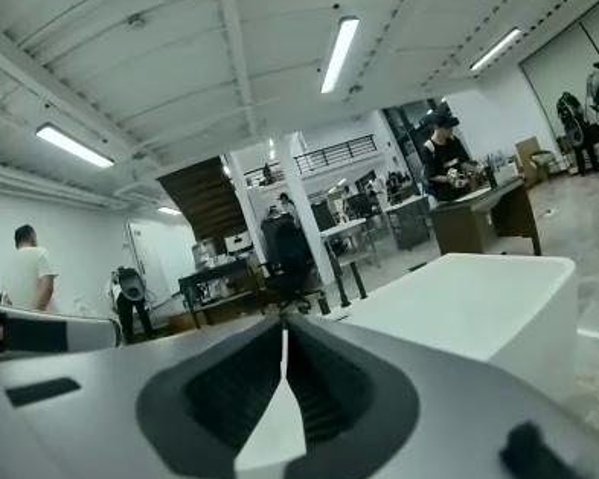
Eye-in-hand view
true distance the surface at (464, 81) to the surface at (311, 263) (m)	5.1
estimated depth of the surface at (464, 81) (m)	3.8
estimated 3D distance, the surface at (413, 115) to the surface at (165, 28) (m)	5.6
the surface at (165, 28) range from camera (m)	1.3
